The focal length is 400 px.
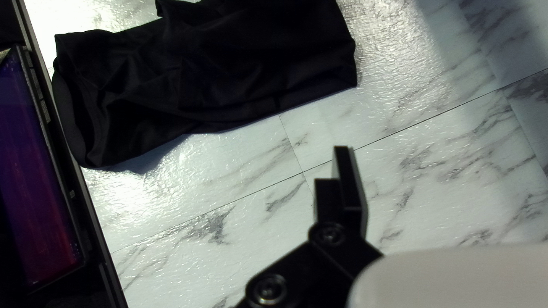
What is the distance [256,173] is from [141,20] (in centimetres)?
30.2

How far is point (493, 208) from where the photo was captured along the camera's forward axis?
0.537m

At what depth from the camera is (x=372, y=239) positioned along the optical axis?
553 mm

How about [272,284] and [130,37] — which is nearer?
[272,284]

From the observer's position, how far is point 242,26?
0.552m

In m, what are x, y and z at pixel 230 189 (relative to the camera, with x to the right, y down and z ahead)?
(-0.063, 0.051, 0.589)

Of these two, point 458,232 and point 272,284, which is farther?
point 458,232

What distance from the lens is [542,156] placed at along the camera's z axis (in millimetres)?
536

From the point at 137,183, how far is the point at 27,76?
24.1cm

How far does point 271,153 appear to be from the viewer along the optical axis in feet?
1.927

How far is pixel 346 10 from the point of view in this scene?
59.8 cm

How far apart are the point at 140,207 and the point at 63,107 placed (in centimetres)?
18.4

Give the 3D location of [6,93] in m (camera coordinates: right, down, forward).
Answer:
(-0.421, -0.096, 0.659)

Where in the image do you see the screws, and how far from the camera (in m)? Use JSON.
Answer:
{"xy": [270, 289], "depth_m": 0.095}

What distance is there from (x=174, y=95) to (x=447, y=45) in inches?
15.80

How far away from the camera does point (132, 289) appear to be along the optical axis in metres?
0.589

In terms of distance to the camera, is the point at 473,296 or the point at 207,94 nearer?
the point at 473,296

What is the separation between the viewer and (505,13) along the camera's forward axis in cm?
56.6
